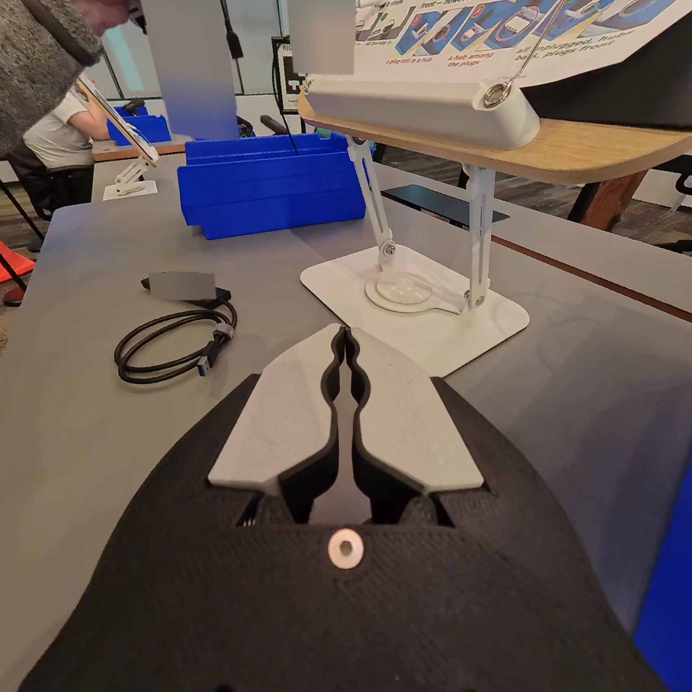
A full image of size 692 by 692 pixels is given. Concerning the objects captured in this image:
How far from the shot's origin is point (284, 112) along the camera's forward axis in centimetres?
169.2

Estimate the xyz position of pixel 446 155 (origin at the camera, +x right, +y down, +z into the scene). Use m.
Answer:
(0.060, -0.113, 0.172)

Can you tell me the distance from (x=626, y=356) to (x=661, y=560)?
17.0cm

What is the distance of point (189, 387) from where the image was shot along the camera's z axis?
0.777ft

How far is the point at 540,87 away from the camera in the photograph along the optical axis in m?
0.138

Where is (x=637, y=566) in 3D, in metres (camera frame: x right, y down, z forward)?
(0.147, 0.112, 0.147)

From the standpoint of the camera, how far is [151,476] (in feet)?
0.215

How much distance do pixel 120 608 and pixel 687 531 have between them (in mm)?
252

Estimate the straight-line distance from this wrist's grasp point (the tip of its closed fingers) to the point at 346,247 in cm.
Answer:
31.3

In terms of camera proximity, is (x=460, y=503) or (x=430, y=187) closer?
(x=460, y=503)

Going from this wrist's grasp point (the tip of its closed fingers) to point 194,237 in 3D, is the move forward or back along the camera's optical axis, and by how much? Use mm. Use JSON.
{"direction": "forward", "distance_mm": 314}

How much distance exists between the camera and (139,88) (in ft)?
12.097

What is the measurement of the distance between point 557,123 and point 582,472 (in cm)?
19.4

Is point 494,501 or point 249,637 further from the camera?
point 494,501

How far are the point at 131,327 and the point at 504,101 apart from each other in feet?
1.130

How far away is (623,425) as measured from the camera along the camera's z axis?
0.206m

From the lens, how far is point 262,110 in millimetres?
4360

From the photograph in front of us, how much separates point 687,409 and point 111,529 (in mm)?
391

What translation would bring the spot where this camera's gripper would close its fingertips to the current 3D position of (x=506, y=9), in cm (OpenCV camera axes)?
(9.0, -18.1, 1.8)

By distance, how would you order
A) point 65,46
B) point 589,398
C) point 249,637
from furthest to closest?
point 65,46
point 589,398
point 249,637

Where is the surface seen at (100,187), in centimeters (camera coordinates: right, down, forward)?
(-93.8, -60.6, 110.8)

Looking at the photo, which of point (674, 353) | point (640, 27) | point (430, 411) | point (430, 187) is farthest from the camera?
point (430, 187)

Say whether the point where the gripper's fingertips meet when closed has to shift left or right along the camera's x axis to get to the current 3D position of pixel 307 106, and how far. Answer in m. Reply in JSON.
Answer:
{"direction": "left", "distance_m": 0.038}

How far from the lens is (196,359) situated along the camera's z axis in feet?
0.854

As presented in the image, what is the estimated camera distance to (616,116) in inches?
4.57

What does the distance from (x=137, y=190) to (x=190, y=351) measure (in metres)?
1.145
